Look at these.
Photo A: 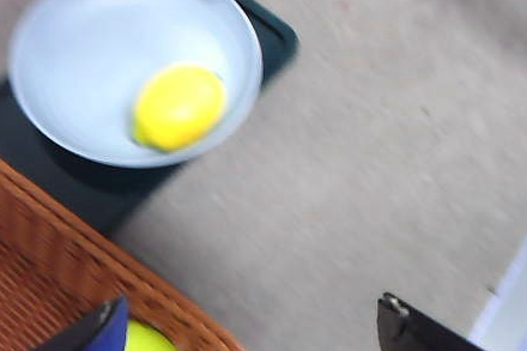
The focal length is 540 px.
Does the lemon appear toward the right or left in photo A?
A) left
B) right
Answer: A)
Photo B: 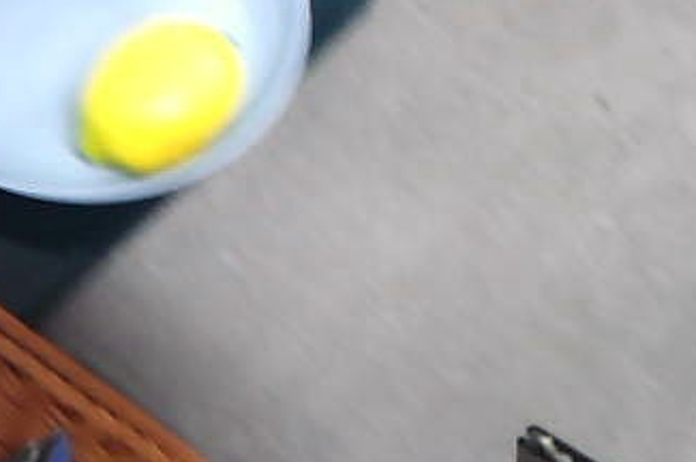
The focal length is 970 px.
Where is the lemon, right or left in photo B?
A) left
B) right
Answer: A)
